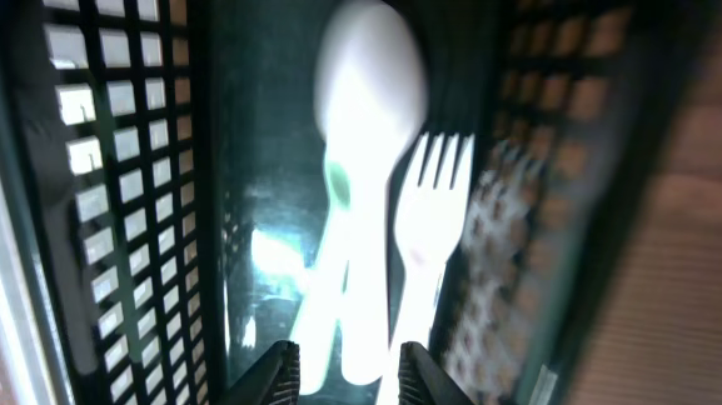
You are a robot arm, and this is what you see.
1. Which way and how far, horizontally and vertically, to line the fingers up with the fork?
Right: 0.033 metres and up: 0.011 metres
2. remaining fingertip advance to the fork?
0.078 metres
